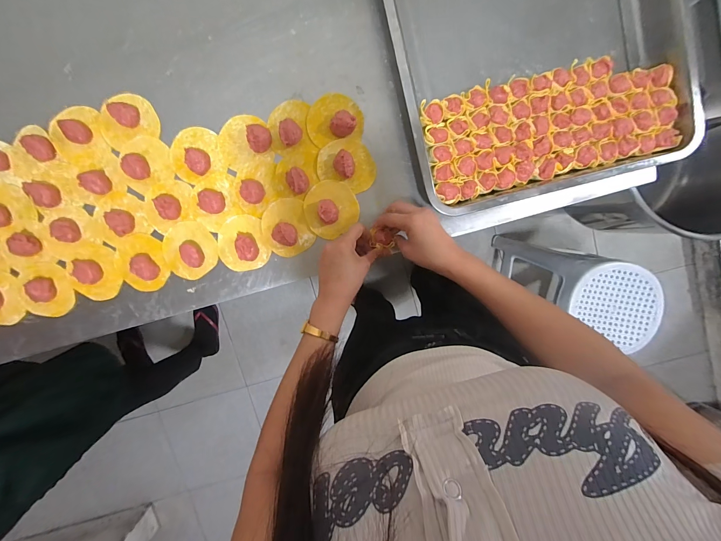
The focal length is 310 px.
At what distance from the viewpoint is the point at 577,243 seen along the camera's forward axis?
50.28 inches

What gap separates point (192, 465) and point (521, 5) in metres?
1.806

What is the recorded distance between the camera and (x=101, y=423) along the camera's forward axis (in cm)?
72.3

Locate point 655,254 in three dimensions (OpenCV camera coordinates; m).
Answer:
(1.247, -0.069, 1.312)

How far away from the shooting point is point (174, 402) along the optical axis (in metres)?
1.303

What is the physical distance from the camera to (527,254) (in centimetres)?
104.9

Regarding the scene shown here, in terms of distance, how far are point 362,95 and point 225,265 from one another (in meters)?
0.331

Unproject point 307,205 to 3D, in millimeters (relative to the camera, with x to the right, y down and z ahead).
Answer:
(-81, -99, 474)

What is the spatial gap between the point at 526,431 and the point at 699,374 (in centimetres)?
185.6

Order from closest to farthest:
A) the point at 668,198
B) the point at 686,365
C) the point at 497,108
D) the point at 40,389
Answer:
the point at 497,108 < the point at 40,389 < the point at 668,198 < the point at 686,365

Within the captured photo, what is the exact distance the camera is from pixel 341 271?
41.6 centimetres

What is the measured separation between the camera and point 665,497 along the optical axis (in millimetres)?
152

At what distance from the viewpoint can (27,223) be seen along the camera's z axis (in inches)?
18.10

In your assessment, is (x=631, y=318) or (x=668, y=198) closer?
(x=631, y=318)

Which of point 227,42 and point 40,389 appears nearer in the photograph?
point 227,42

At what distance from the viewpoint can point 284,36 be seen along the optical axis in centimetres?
44.9

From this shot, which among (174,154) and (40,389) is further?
(40,389)

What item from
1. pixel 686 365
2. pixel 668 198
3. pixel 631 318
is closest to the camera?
pixel 631 318

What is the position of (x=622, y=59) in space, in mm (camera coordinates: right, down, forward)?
(399, -322, 473)

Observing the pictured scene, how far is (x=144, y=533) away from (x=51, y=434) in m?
1.084

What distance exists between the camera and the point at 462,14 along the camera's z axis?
1.507ft

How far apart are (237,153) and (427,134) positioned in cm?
27.9

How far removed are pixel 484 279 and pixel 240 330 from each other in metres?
1.144
